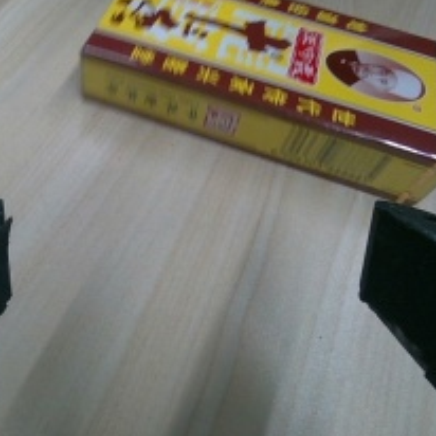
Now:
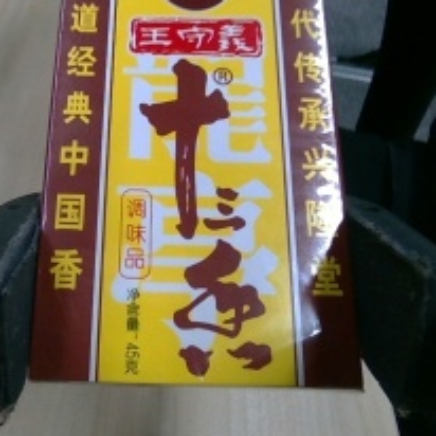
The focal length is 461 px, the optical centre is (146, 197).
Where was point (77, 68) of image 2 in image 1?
moved
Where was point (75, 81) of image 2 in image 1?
moved
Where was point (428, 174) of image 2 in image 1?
out of view
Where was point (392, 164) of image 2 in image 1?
out of view
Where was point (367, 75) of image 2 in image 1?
out of view
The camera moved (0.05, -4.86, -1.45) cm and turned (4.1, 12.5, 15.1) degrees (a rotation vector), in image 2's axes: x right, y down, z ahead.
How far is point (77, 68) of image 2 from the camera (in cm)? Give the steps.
In image 1: it moved, so can't triangulate
Depth by eye: about 8.9 cm
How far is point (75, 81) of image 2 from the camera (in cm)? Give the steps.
In image 1: it moved, so can't triangulate
Depth by eye: about 8.9 cm
